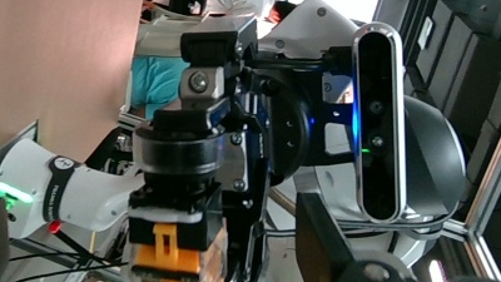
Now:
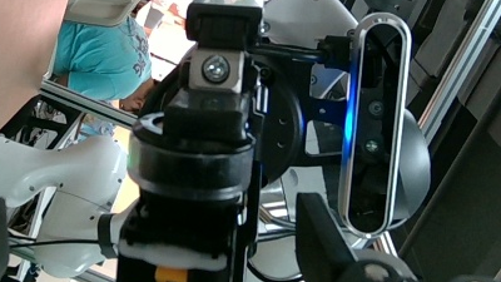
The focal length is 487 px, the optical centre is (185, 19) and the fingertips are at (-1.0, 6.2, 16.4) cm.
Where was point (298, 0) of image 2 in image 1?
[306, 18]
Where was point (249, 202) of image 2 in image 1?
[256, 191]
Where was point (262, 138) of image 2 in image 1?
[273, 139]
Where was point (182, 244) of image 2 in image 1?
[169, 206]
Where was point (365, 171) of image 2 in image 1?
[374, 164]
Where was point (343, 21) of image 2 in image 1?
[346, 33]
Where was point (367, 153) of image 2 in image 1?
[374, 148]
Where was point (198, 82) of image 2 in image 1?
[186, 92]
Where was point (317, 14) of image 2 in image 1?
[323, 28]
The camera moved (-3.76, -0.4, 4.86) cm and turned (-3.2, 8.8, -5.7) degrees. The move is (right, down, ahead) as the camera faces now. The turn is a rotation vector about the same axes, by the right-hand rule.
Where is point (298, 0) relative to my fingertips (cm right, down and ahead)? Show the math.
In image 1: (306, 18)
Lens distortion: small
With the camera's turn undone = (306, 18) rotated by (3.2, -8.8, 5.7) degrees = (230, -1)
Parallax in x = 230 − 298 = -68 px
Pixels from centre = 230 − 185 = 45 px
Depth = (focal length × move right − pixels from centre × move ahead) / parallax = (487 × (-3.76) − 45 × 4.86) / (-68) = (-1831.12 − 218.7) / (-68) = -2049.82 / (-68) = 30.1 cm
Right of the camera = (x − centre x) × depth / focal length = (298 − 185) × 30.1 / 487 = 7.0 cm
Down from the camera = (y − centre y) × depth / focal length = (0 − 19) × 30.1 / 487 = -1.2 cm
Offset = (right, down, depth) − fingertips = (7.0, -1.2, 30.1) − (-1.0, 6.2, 16.4) = (8.0, -7.4, 13.7) cm
Between the fingers? no
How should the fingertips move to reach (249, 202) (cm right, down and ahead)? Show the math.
In image 1: (256, 191)
Lens distortion: small
With the camera's turn undone = (256, 191) rotated by (3.2, -8.8, 5.7) degrees = (165, 162)
Parallax in x = 165 − 249 = -84 px
Pixels from centre = 165 − 185 = -20 px
Depth = (focal length × move right − pixels from centre × move ahead) / parallax = (487 × (-3.76) − (-20) × 4.86) / (-84) = (-1831.12 − (-97.2)) / (-84) = -1733.92 / (-84) = 20.6 cm
Right of the camera = (x − centre x) × depth / focal length = (249 − 185) × 20.6 / 487 = 2.7 cm
Down from the camera = (y − centre y) × depth / focal length = (202 − 19) × 20.6 / 487 = 7.7 cm
Offset = (right, down, depth) − fingertips = (2.7, 7.7, 20.6) − (-1.0, 6.2, 16.4) = (3.7, 1.5, 4.2) cm
Between the fingers? no
